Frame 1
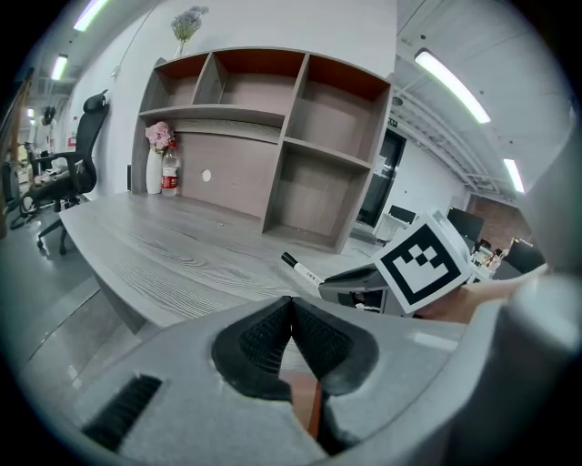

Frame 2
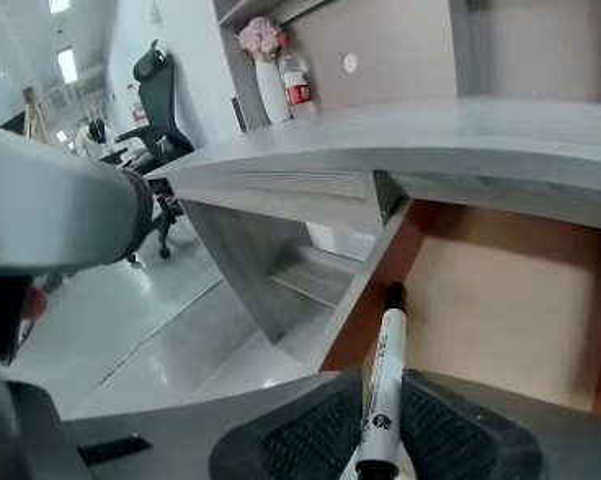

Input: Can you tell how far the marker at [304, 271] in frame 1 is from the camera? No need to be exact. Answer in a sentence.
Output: The marker at [304, 271] in frame 1 has a depth from the camera of 248 mm.
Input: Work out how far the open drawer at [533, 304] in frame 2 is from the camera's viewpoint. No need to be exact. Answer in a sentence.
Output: Looking through the camera, the open drawer at [533, 304] in frame 2 is about 122 mm away.
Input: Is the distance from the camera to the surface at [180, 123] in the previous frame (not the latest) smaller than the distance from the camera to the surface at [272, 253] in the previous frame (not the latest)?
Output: Nope.
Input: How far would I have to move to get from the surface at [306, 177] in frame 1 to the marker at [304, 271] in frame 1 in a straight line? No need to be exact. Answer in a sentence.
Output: The marker at [304, 271] in frame 1 lies at a distance from the surface at [306, 177] in frame 1 of about 344 mm.
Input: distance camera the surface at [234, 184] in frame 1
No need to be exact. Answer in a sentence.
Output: In camera coordinates, the surface at [234, 184] in frame 1 has a depth of 494 mm.
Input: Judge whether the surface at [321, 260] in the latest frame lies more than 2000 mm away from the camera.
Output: Nope.
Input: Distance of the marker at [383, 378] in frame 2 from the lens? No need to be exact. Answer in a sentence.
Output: The marker at [383, 378] in frame 2 appears at a camera distance of 104 mm.
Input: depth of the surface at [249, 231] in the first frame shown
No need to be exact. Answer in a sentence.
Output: The range from the camera to the surface at [249, 231] in the first frame shown is 400 mm.
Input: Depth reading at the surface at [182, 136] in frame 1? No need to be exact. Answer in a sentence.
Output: The photo places the surface at [182, 136] in frame 1 at a depth of 418 mm.
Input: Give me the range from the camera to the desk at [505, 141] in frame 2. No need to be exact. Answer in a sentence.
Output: The desk at [505, 141] in frame 2 is at a depth of 70 mm.
